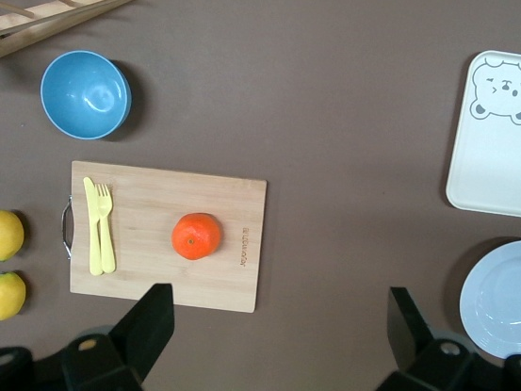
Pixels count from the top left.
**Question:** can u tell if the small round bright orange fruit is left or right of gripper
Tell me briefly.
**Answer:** Pretty sure it's left.

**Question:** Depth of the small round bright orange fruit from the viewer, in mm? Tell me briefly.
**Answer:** The small round bright orange fruit sits about 567 mm away.

